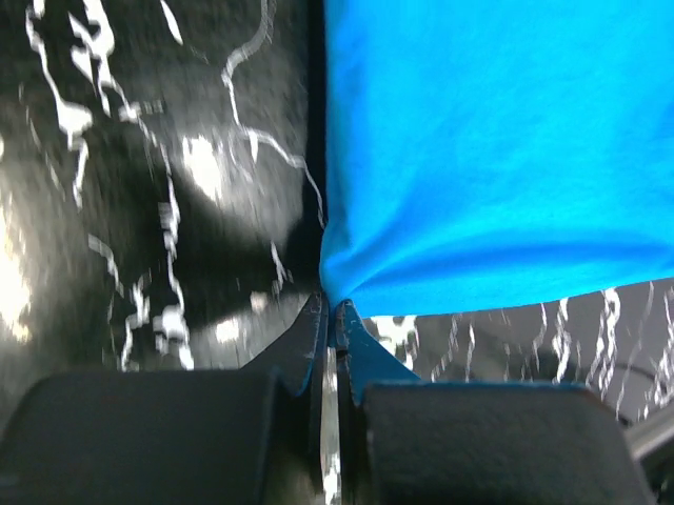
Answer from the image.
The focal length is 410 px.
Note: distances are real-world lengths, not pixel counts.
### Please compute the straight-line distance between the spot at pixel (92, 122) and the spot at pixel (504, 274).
16.9 centimeters.

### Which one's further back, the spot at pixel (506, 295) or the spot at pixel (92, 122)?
The spot at pixel (506, 295).

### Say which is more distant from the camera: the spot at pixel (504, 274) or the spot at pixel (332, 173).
The spot at pixel (504, 274).

